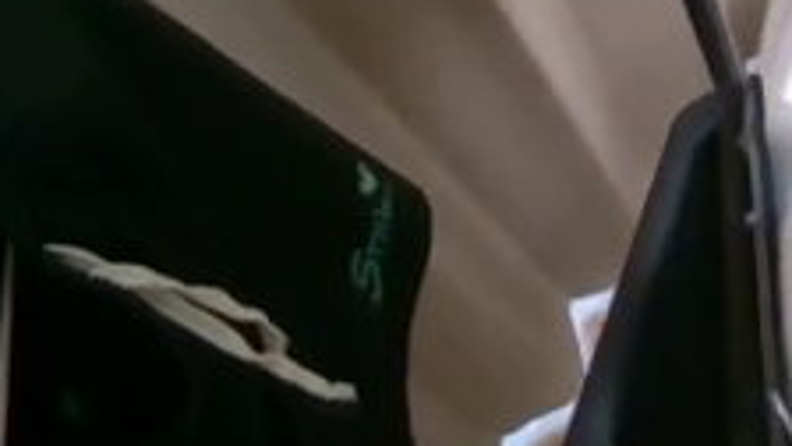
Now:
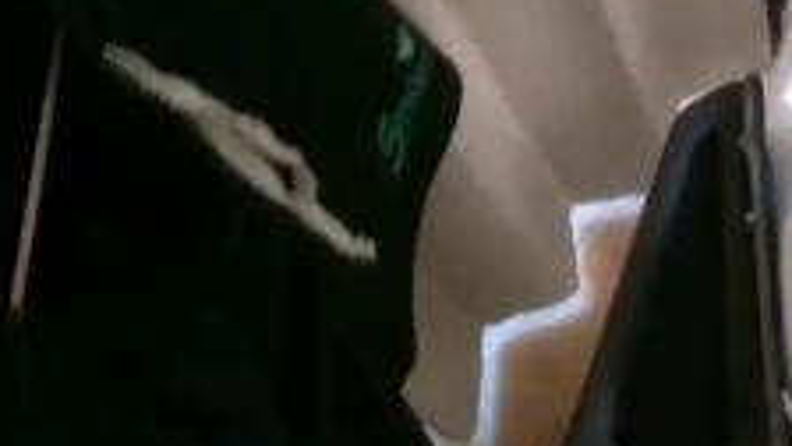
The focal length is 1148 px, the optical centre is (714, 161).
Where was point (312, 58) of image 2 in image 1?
[272, 210]
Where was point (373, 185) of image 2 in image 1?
[349, 324]
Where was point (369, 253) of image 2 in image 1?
[349, 395]
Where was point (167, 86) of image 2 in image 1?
[115, 273]
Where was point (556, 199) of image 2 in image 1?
[550, 298]
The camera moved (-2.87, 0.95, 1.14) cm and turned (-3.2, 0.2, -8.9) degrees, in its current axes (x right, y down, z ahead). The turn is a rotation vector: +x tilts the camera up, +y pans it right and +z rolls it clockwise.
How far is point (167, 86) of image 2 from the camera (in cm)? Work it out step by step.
Match in image 1: (115, 273)
Lens distortion: small
Without the rotation = (115, 273) rotated by (3.2, -0.2, 8.9) degrees = (106, 115)
Parallax in x = 106 - 167 = -61 px
Pixels from centre = 106 - 714 = -608 px
Depth = (focal length * move right - pixels from centre * move ahead) / parallax = (1148 * (-2.87) - (-608) * 1.14) / (-61) = (-3294.76 - (-693.12)) / (-61) = -2601.64 / (-61) = 42.6 cm
